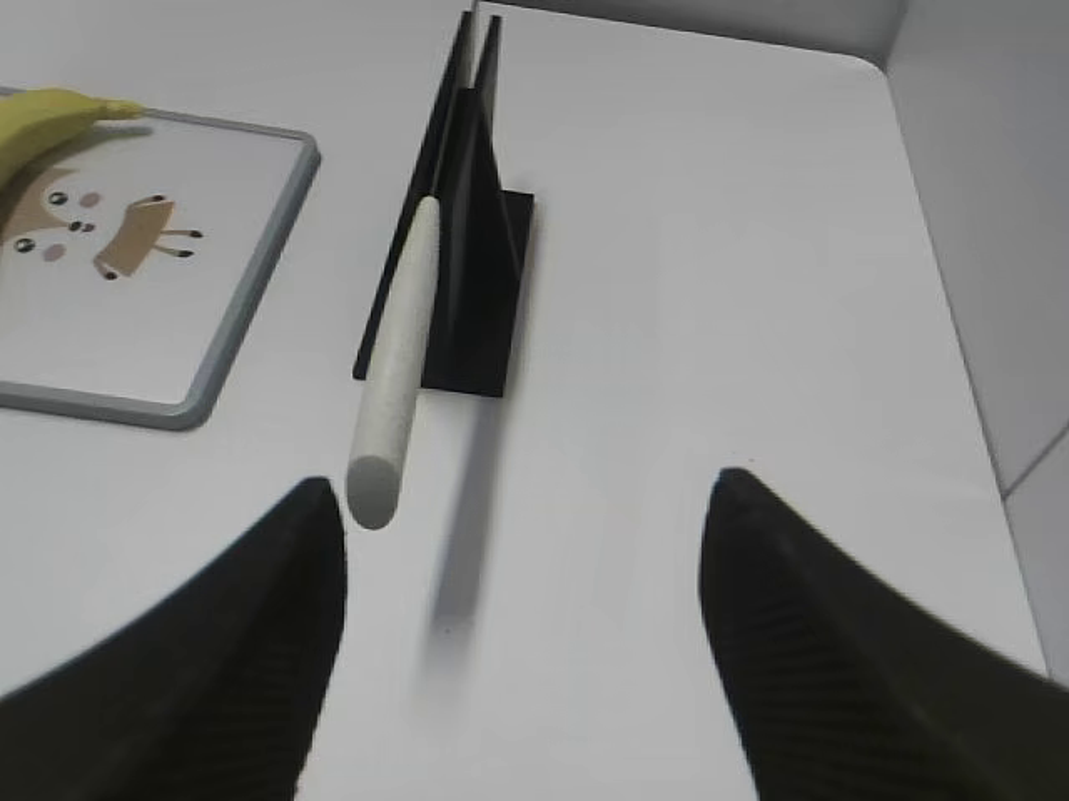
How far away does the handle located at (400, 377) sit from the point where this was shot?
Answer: Maybe 28.2 centimetres.
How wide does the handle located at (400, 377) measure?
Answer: It's about 1.9 centimetres across.
